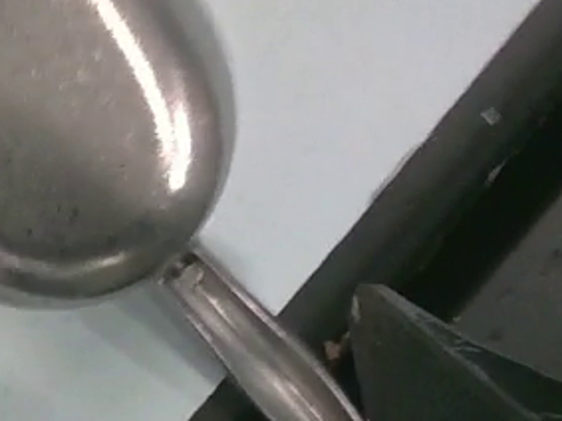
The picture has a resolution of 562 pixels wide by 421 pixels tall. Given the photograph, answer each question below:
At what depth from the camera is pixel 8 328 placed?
170 mm

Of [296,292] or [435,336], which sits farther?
[296,292]

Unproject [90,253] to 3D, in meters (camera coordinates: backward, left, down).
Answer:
(-0.131, 0.033, 0.007)

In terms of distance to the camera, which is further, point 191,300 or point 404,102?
point 404,102

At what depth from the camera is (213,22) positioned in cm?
16.7

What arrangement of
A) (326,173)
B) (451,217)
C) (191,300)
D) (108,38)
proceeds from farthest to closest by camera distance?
(451,217) > (326,173) > (191,300) > (108,38)

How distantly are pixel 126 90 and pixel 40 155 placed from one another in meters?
0.02

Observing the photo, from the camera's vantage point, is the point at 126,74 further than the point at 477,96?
No

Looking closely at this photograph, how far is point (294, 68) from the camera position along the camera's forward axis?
0.18 meters

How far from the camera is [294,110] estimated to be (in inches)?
7.16

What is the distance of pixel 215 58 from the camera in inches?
6.66

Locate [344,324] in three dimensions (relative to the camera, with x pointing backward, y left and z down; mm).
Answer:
(-217, -16, 31)

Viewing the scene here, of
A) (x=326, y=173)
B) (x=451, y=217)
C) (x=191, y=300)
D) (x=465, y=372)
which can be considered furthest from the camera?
(x=451, y=217)

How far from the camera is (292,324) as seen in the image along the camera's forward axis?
0.21m

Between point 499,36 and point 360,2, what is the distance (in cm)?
4.0

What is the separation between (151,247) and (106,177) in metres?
0.02

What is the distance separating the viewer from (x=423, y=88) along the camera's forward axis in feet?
0.64

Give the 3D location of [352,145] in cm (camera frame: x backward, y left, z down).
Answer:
(-19.1, -1.6, -1.6)

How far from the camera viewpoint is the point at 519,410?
0.304 feet

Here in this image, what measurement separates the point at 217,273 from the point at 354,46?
61 millimetres

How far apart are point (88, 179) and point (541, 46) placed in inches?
5.22

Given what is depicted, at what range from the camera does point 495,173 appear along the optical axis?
22.2 cm
